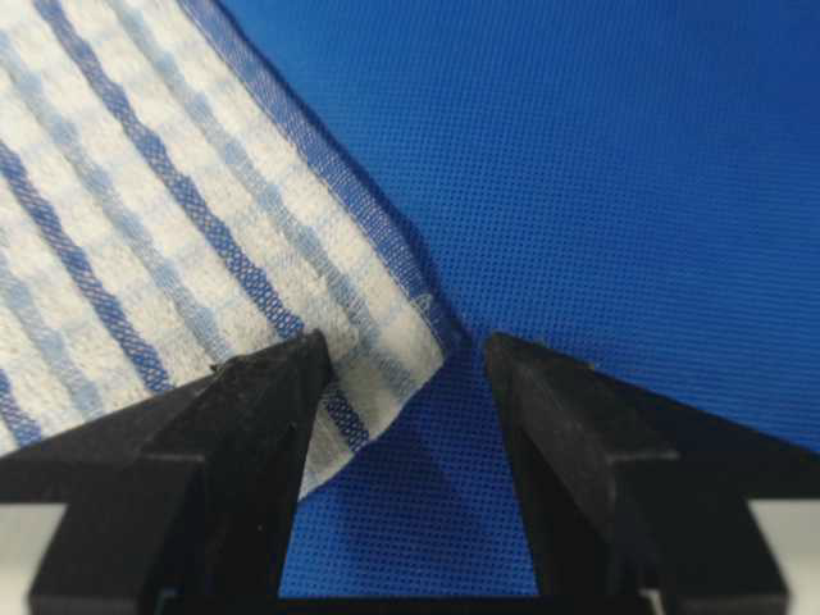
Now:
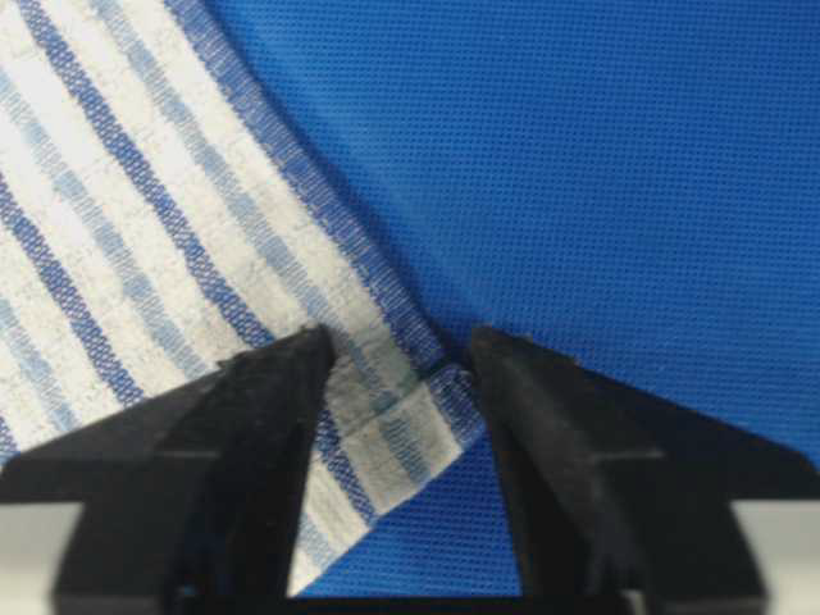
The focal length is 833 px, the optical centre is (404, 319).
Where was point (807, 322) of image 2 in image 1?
[702, 348]
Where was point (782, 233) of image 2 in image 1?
[679, 269]
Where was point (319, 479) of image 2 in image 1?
hidden
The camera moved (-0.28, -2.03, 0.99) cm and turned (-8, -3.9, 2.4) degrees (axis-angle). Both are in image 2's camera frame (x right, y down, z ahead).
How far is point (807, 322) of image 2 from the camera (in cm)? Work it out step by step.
Same point in image 1: (702, 348)
Lens distortion: small
With the camera's turn undone = (702, 348) rotated by (8, 3.9, -2.4) degrees = (768, 216)
Shift in y = 216 - 322 = -106 px
Pixels from centre = 216 - 319 = -103 px
Depth = (focal length · move down - pixels from centre · move ahead) / shift = (833 · (-2.03) - (-103) · 0.99) / (-106) = (-1690.99 - (-101.97)) / (-106) = -1589.02 / (-106) = 15.0 cm
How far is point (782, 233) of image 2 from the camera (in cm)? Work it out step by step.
Same point in image 1: (679, 269)
Lens distortion: small
With the camera's turn undone = (679, 269) rotated by (8, 3.9, -2.4) degrees = (745, 134)
Shift in y = 134 - 233 = -99 px
Pixels from centre = 134 - 319 = -185 px
Depth = (focal length · move down - pixels from centre · move ahead) / shift = (833 · (-2.03) - (-185) · 0.99) / (-99) = (-1690.99 - (-183.15)) / (-99) = -1507.84 / (-99) = 15.2 cm
